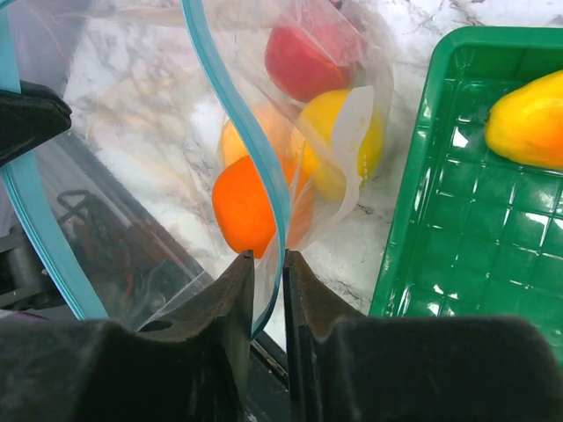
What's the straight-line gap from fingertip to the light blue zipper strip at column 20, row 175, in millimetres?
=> 110 millimetres
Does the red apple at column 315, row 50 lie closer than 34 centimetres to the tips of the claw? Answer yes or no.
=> yes
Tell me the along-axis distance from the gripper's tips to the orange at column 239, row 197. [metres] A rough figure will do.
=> 0.07 metres
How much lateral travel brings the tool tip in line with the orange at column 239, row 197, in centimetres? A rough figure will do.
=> left: 2 centimetres
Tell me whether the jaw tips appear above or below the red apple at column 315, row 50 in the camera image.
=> below
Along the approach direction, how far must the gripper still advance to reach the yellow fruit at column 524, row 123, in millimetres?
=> 90 millimetres
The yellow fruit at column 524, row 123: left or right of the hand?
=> right
